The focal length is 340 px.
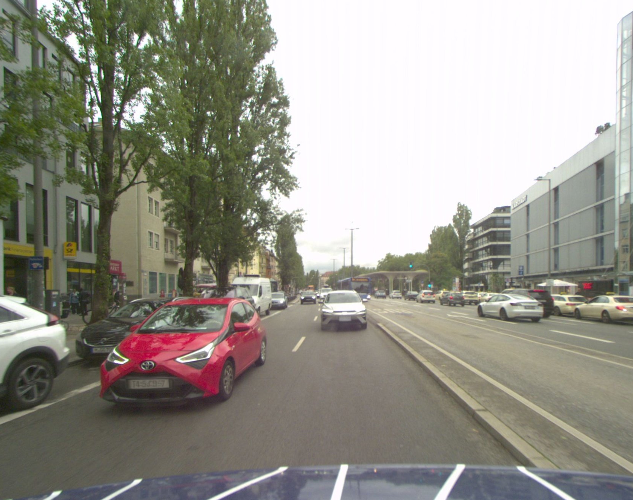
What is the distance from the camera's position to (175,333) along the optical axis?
21.5 ft

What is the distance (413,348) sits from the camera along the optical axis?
27.0 feet

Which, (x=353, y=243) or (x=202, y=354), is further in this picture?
(x=353, y=243)

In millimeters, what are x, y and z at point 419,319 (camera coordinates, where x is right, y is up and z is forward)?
(5023, -3321, 15895)

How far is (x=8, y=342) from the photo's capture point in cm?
483

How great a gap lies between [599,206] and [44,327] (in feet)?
179

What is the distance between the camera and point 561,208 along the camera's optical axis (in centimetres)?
5011

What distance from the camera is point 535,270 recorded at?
5818 centimetres

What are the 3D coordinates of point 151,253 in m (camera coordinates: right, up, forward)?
(-18.24, -0.68, 40.76)

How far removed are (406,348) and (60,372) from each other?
6.85 meters

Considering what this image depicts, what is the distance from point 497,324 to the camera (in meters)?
14.4

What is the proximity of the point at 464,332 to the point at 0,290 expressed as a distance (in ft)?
50.1

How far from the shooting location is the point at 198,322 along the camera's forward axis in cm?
652

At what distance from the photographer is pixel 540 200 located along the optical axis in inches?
2271

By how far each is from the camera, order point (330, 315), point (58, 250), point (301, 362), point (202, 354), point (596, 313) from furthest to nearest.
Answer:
point (58, 250)
point (596, 313)
point (330, 315)
point (301, 362)
point (202, 354)

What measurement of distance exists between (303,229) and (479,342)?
21.6m

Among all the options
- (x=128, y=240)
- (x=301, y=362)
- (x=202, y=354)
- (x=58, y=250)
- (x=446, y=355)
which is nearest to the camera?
(x=202, y=354)

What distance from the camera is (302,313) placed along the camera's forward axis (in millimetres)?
24279

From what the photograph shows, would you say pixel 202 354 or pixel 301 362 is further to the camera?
pixel 301 362

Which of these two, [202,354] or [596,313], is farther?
[596,313]

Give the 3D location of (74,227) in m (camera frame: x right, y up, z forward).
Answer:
(-18.71, 1.55, 29.13)

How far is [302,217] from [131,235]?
2040 cm

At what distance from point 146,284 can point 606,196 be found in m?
53.6
